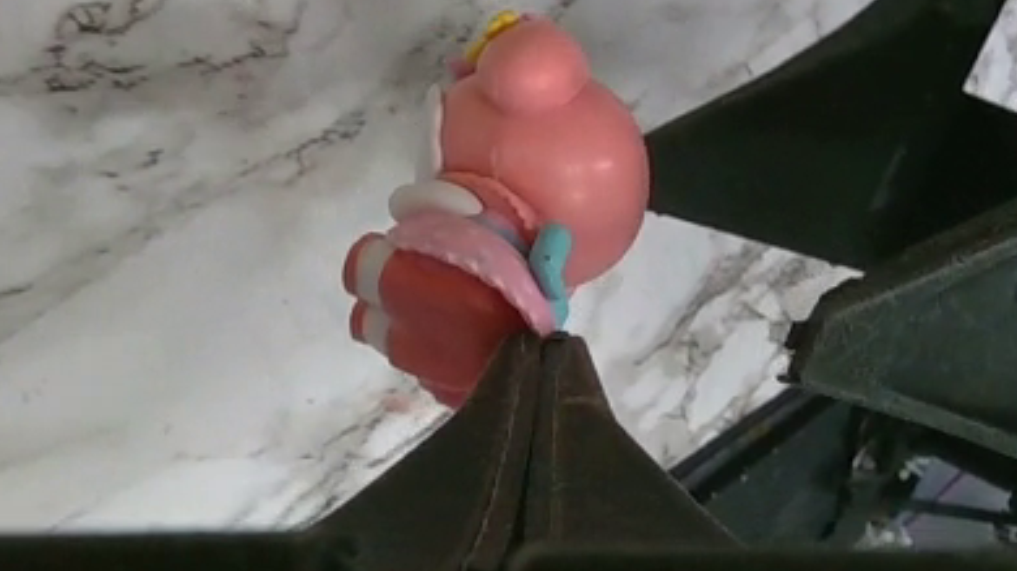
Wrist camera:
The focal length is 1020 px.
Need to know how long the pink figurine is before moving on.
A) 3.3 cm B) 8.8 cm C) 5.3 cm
C
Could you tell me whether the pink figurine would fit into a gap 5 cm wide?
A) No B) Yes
B
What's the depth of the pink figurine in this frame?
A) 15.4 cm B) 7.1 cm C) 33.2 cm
A
